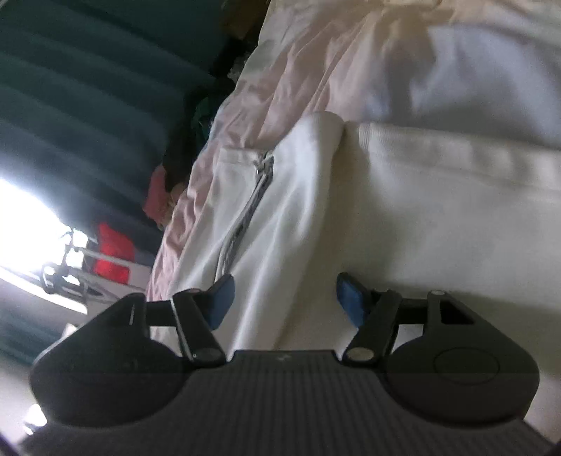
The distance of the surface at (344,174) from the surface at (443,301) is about 3.5 inches.
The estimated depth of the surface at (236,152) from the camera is 11.7 inches.
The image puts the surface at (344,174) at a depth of 5.6 inches.
